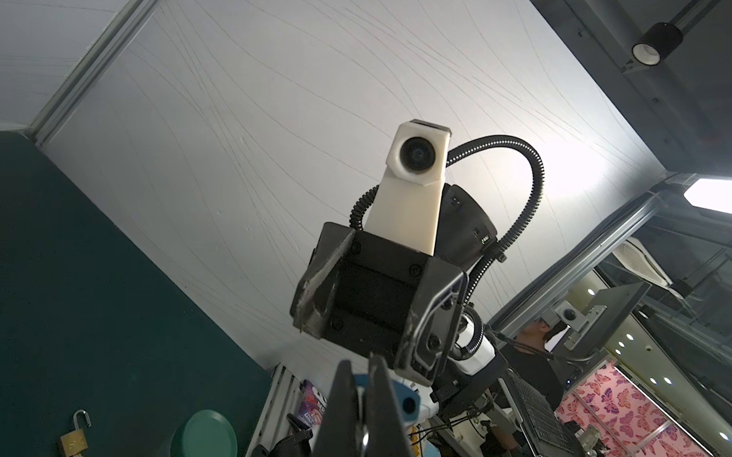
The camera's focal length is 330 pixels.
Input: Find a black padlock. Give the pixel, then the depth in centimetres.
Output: Not in the image.
Input: What's the camera's distance to the spot at pixel (209, 248)? Give it in centimetres. A rough figure will do.
Output: 77 cm.
Input: Is the spot at pixel (342, 328) less than 10 cm out from the lens? (Y/N)
Output: N.
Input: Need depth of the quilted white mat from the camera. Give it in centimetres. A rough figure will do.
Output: Quilted white mat not found.
Input: At what distance from the camera does the padlock appear? Give it in centimetres. A rough figure will do.
Output: 41 cm.
